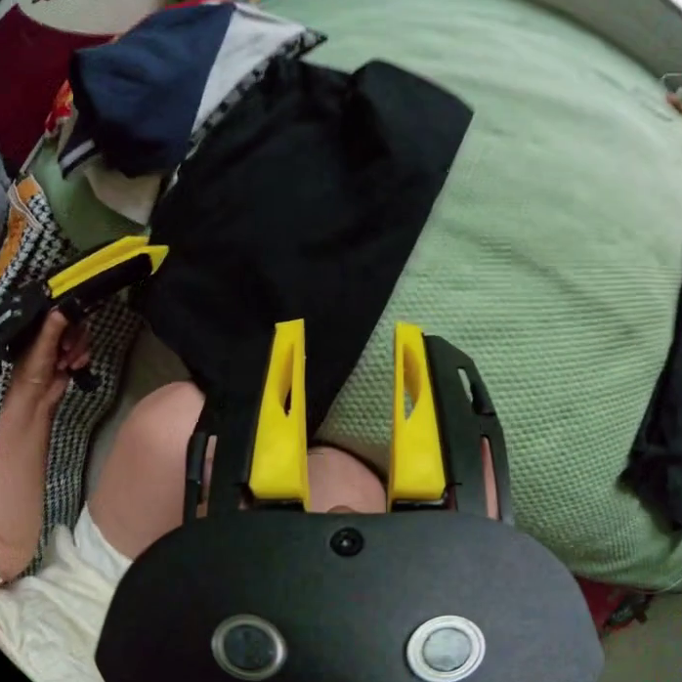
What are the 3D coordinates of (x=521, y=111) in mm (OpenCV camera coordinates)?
(232, -298, 227)

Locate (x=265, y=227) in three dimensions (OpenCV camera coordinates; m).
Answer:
(-0.071, -0.104, 0.234)

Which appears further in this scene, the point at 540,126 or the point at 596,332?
the point at 540,126

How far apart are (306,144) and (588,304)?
32.4 centimetres

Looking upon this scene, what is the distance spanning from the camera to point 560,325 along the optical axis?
7.65 inches

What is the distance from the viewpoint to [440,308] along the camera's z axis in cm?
21.7

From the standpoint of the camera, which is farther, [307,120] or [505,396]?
[307,120]

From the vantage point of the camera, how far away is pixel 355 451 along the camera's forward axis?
0.219 meters

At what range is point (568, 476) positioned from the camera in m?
0.170

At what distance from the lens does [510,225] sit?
0.216 m

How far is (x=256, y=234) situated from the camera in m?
0.234

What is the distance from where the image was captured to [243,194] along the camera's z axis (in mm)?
243

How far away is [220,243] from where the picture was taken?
0.783 ft

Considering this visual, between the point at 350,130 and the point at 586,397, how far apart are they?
346 mm

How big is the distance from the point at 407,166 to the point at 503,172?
11.0 centimetres

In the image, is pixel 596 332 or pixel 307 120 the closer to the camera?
pixel 596 332

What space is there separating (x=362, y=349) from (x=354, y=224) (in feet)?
0.358

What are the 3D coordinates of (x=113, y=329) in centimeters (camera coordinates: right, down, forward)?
(-70.3, -2.8, 67.6)

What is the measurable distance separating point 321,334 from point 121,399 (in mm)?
972

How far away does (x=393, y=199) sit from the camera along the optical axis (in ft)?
0.734

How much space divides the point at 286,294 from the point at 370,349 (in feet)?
0.275
